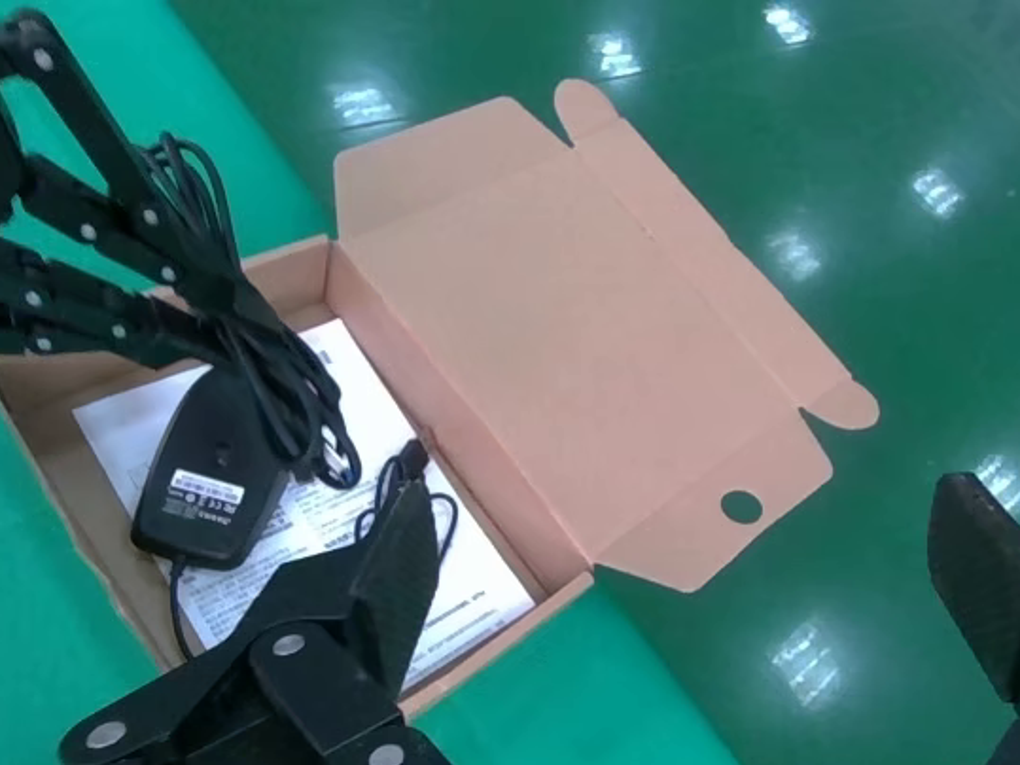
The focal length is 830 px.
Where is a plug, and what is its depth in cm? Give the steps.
Location: (214, 483)
Endpoints: (159, 451), (279, 499)
Span in the image = sqrt((279 - 159)**2 + (499 - 451)**2) = 129 px
Real span ~ 5.7 cm
Depth = focal length * real span / span in the image = 830 * 5.7 / 129 = 36.7 cm
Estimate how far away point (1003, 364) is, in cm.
58.8
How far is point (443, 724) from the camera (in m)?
0.397
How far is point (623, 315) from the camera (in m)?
0.489
